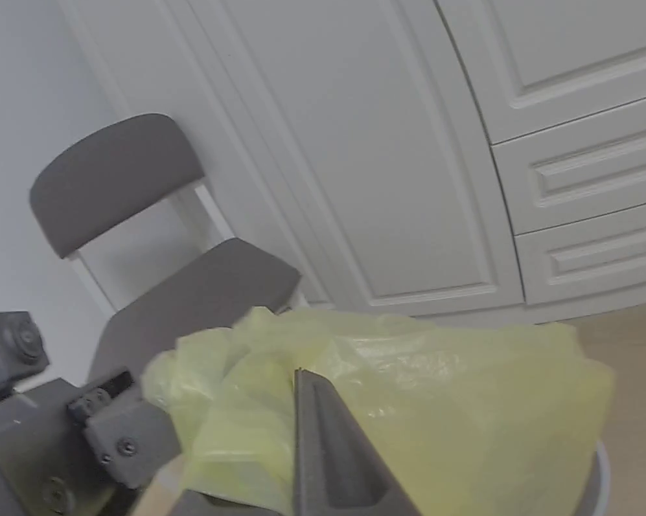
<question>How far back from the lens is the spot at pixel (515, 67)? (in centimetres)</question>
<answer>42</answer>
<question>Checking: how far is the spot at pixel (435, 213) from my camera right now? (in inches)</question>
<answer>25</answer>
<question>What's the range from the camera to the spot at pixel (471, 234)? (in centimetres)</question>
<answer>62</answer>
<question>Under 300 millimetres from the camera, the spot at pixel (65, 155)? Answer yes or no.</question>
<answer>no</answer>
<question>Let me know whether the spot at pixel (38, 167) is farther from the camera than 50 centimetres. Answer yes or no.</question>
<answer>yes</answer>
